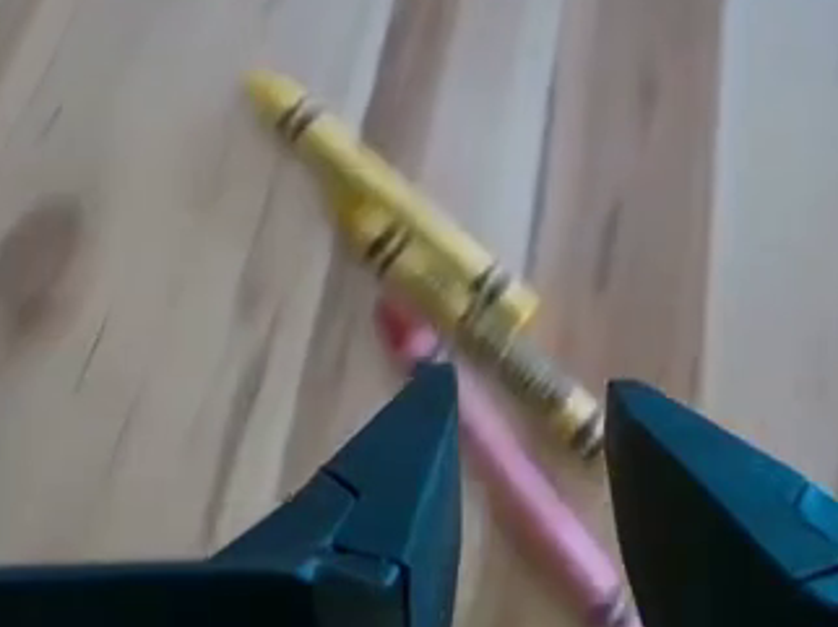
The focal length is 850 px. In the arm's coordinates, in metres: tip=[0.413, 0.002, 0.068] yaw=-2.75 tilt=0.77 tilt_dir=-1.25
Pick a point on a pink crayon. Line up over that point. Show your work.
Pink crayon: at (529, 508)
Where the gripper would land: (501, 497)
Gap right in the picture ~ 0.006 m
Gap up in the picture ~ -0.003 m
Picture right, in the arm's axes = (cos(yaw), sin(yaw)) = (cos(-2.75), sin(-2.75)) = (-0.924, -0.382)
Picture up, in the arm's axes = (-sin(yaw), cos(yaw)) = (0.382, -0.924)
Move = gap right * picture right + gap up * picture up = 0.006 * (-0.924, -0.382) + (-0.003) * (0.382, -0.924) = (-0.007, 0.000) m
New position = tip + move = (0.413, 0.002) + (-0.007, 0.000) = (0.406, 0.002) m
Distance to move = sqrt((-0.007)**2 + 0.000**2) = 0.007 m
Lined up before the move (within 0.02 m)? 0.007 < 0.02, so yes
